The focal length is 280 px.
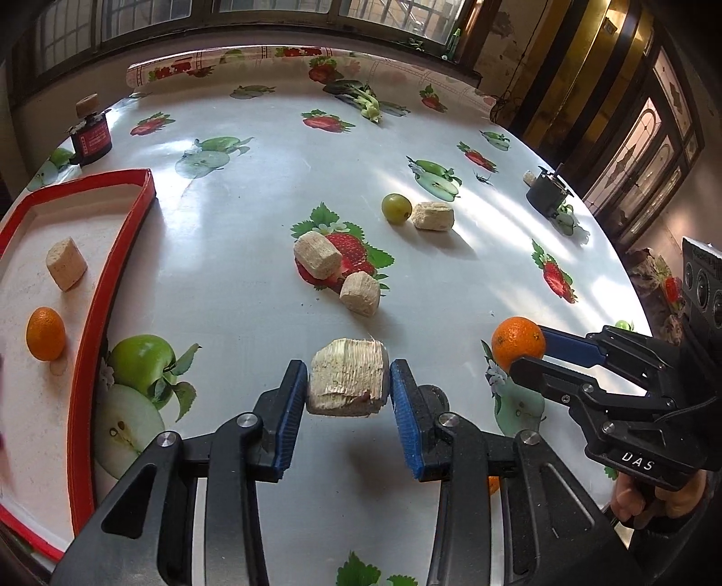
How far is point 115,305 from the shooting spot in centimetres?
14.2

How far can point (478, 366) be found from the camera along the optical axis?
0.18 metres

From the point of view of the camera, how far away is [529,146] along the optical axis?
1050mm

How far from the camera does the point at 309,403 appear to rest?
109mm

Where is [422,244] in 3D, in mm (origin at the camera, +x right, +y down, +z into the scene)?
(66, -45, 235)

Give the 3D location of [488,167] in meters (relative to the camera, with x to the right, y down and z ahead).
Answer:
(0.242, -0.218, 0.393)

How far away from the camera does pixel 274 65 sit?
0.41 meters

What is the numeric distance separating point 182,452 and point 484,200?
38.1cm

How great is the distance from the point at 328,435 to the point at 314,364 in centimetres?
5.1

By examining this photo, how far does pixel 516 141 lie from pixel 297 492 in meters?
0.74

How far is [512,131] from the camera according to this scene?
44.20 inches

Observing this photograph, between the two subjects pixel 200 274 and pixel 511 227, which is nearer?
pixel 200 274

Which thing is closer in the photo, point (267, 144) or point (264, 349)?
point (264, 349)

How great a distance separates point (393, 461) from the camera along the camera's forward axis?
0.440 ft

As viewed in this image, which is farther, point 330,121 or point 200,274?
point 330,121

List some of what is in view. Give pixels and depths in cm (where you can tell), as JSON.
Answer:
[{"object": "fruit-print table", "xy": [253, 253], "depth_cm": 19.1}, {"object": "pale block", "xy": [67, 264]}, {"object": "red tray", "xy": [115, 280], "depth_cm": 13.9}, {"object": "green grape-like fruit", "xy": [396, 208], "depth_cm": 22.7}]

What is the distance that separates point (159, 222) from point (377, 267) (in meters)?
0.18

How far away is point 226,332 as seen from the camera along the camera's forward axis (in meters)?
0.15
